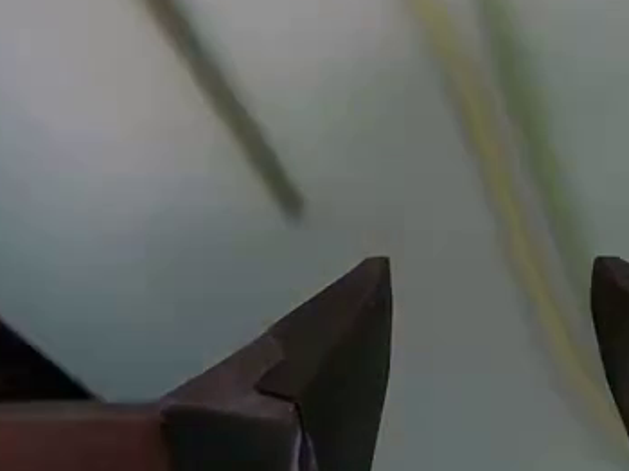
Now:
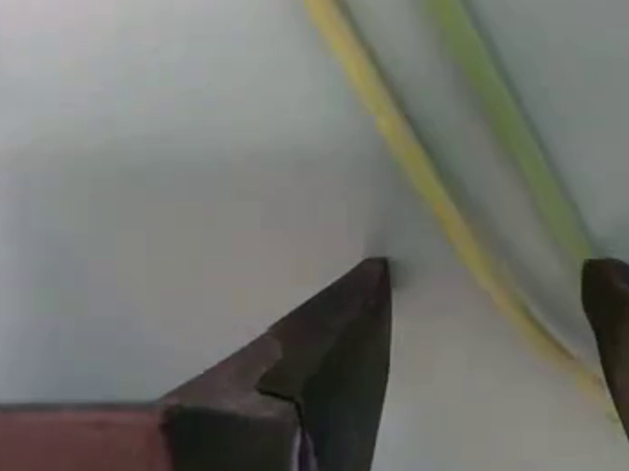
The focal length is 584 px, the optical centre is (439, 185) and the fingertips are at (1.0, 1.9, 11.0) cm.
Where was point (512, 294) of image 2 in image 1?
[563, 324]
